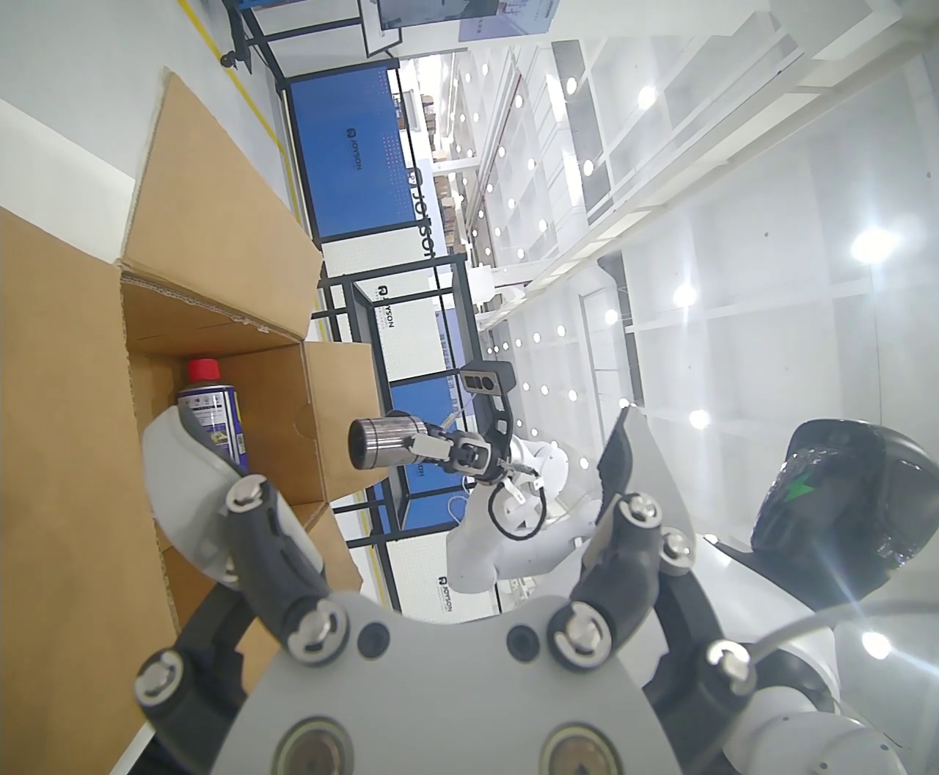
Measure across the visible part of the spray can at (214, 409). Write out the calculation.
Actual size ≈ 14.1 cm
Opposite edges: (188, 365), (246, 462)
Apparent size = √((246 − 188)² + (462 − 365)²) = 113 px
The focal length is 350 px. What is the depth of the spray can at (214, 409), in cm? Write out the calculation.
Depth = focal length × actual size / apparent size = 350 × 14.1 / 113 = 43.7 cm
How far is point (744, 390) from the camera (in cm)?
386.7
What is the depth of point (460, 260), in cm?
101.7
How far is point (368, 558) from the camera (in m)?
3.09
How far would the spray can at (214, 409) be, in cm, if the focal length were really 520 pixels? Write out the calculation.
Depth = focal length × actual size / apparent size = 520 × 14.1 / 113 = 64.9 cm
